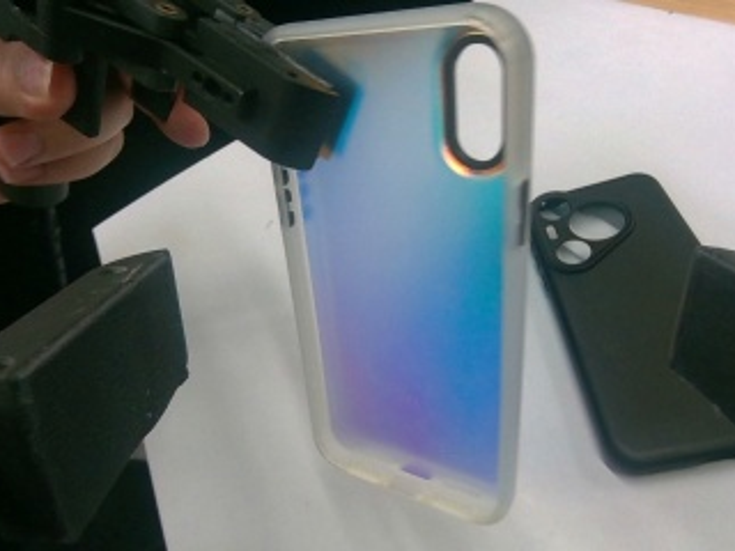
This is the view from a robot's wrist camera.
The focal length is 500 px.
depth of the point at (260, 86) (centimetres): 12.4
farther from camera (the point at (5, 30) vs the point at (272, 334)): point at (272, 334)
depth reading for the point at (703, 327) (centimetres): 7.9
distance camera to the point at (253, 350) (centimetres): 30.6
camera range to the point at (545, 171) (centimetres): 32.3
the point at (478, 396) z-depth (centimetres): 14.4
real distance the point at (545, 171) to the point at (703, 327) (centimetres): 26.4
